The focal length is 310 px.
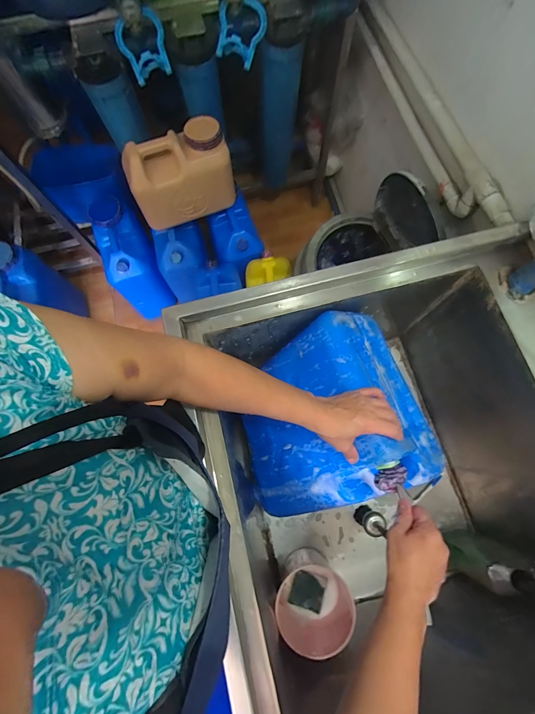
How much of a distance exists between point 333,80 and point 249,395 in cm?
127.1

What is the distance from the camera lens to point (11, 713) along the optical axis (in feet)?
0.437

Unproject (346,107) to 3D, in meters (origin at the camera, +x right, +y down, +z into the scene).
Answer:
(0.296, -0.936, 1.162)

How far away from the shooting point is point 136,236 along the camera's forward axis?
3.914ft

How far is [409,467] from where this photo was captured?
0.513 metres

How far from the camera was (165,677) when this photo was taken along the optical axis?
19.4 cm

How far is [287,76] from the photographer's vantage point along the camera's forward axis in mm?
953

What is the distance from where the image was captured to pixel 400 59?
0.940 metres

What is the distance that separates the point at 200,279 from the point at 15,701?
1045 millimetres

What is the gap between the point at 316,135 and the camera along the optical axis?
53.64 inches

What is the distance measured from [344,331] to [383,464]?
224mm

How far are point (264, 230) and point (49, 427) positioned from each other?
5.239 ft

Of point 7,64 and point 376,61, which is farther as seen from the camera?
point 376,61

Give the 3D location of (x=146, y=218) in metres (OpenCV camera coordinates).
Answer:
(-0.412, -0.473, 1.056)

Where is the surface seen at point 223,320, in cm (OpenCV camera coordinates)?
(-7.8, -6.5, 55.0)

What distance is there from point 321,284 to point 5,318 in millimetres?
446

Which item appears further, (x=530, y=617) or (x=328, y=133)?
(x=328, y=133)

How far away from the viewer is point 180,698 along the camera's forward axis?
0.646 feet

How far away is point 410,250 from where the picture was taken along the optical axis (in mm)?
544

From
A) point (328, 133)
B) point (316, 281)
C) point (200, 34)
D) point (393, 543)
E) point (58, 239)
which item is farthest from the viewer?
point (58, 239)

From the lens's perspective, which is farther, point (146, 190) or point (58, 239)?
point (58, 239)

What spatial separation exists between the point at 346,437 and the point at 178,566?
0.272 metres

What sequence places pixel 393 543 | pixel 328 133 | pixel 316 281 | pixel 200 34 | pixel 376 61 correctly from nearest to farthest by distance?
pixel 393 543 < pixel 316 281 < pixel 200 34 < pixel 376 61 < pixel 328 133
